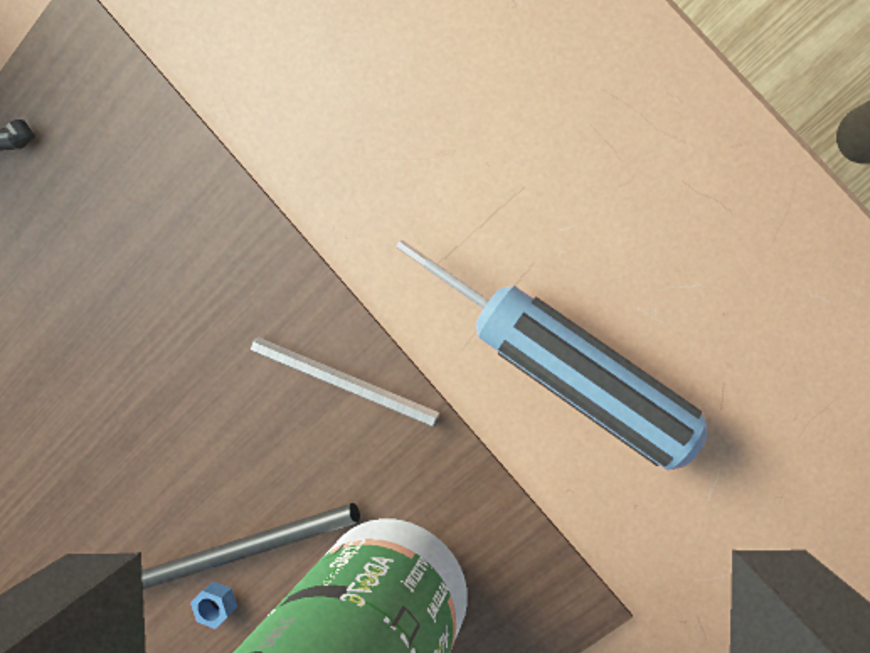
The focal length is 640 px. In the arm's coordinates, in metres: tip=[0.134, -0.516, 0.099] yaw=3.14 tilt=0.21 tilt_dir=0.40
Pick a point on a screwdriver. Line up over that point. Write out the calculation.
Screwdriver: at (583, 372)
Going straight down, the gripper lands at: (518, 446)
Gap right in the image ≈ 0.021 m
Gap up in the image ≈ 0.029 m
Image right, in the arm's axes = (cos(yaw), sin(yaw)) = (cos(3.14), sin(3.14)) = (-1.000, 0.002)
Image up, in the arm's axes = (-sin(yaw), cos(yaw)) = (-0.002, -1.000)
Move = gap right × image right + gap up × image up = 0.021 × (-1.000, 0.002) + 0.029 × (-0.002, -1.000) = (-0.021, -0.029) m
New position = tip + move = (0.134, -0.516) + (-0.021, -0.029) = (0.113, -0.545) m
Distance to move = √((-0.021)² + (-0.029)²) = 0.036 m
Lined up to begin with (within 0.02 m)? 0.036 ≥ 0.02, so no
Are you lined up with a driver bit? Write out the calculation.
Driver bit: at (345, 382)
Going straight down, the gripper lands at: (518, 446)
Gap right in the image ≈ -0.055 m
Gap up in the image ≈ 0.021 m
Image right, in the arm's axes = (cos(yaw), sin(yaw)) = (cos(3.14), sin(3.14)) = (-1.000, 0.002)
Image up, in the arm's axes = (-sin(yaw), cos(yaw)) = (-0.002, -1.000)
Move = gap right × image right + gap up × image up = -0.055 × (-1.000, 0.002) + 0.021 × (-0.002, -1.000) = (0.055, -0.021) m
New position = tip + move = (0.134, -0.516) + (0.055, -0.021) = (0.189, -0.537) m
Distance to move = √(0.055² + (-0.021)²) = 0.059 m
Lined up (within 0.02 m)? 0.059 ≥ 0.02, so no
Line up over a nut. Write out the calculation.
Nut: at (207, 610)
Going straight down, the gripper lands at: (518, 446)
Gap right in the image ≈ -0.114 m
Gap up in the image ≈ -0.066 m
Image right, in the arm's axes = (cos(yaw), sin(yaw)) = (cos(3.14), sin(3.14)) = (-1.000, 0.002)
Image up, in the arm's axes = (-sin(yaw), cos(yaw)) = (-0.002, -1.000)
Move = gap right × image right + gap up × image up = -0.114 × (-1.000, 0.002) + (-0.066) × (-0.002, -1.000) = (0.114, 0.066) m
New position = tip + move = (0.134, -0.516) + (0.114, 0.066) = (0.248, -0.450) m
Distance to move = √(0.114² + 0.066²) = 0.132 m
Lined up to begin with (within 0.02 m)? 0.132 ≥ 0.02, so no
